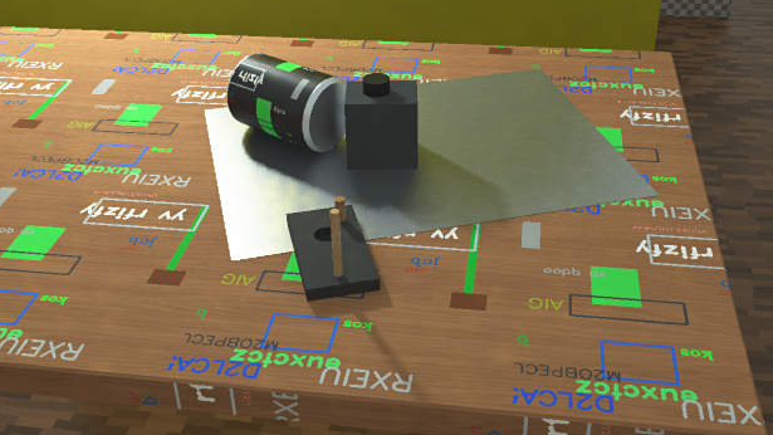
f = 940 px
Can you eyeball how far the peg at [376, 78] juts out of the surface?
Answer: 1.3 centimetres
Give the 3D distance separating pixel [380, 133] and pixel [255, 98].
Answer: 13.2 centimetres
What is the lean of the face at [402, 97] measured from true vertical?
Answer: 89°
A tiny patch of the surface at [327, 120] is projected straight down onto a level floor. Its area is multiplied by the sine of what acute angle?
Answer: 0°
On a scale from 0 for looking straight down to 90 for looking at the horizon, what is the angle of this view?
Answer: 57°
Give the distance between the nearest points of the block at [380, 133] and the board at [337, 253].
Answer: 7.9 centimetres
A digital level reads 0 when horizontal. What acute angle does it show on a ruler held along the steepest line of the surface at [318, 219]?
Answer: 0°
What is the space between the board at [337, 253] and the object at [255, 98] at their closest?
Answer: 10.2 centimetres
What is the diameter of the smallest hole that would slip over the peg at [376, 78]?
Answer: 2.5 centimetres
